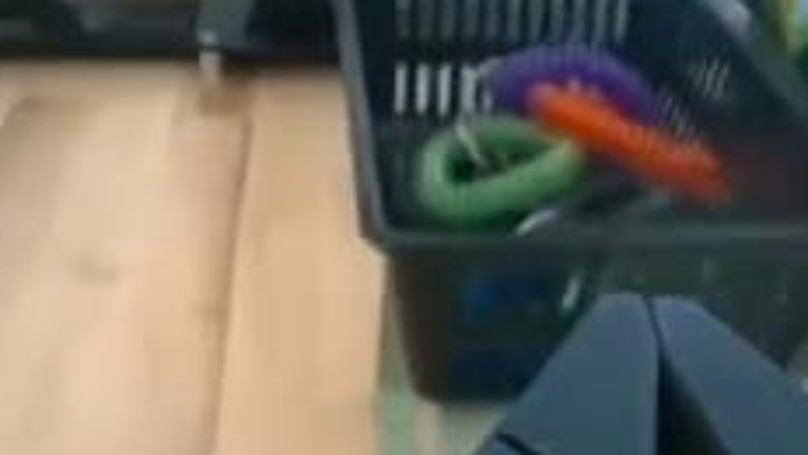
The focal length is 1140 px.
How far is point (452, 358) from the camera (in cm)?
23.6
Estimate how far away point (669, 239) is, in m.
0.22
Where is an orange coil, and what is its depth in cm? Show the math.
Position in the image: (676, 162)
Edge pixels: (530, 94), (725, 189)
Apparent size = sqrt((725 - 530)^2 + (189 - 94)^2) = 217 px
True size: about 5.8 cm
Distance = focal length * true size / apparent size = 1140 * 5.8 / 217 = 30.5 cm
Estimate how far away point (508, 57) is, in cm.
33.2
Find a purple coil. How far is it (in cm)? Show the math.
Position in the image: (543, 68)
Edge pixels: (484, 75), (648, 89)
Apparent size = sqrt((648 - 484)^2 + (89 - 75)^2) = 165 px
True size: about 4.8 cm
Distance = focal length * true size / apparent size = 1140 * 4.8 / 165 = 33.2 cm
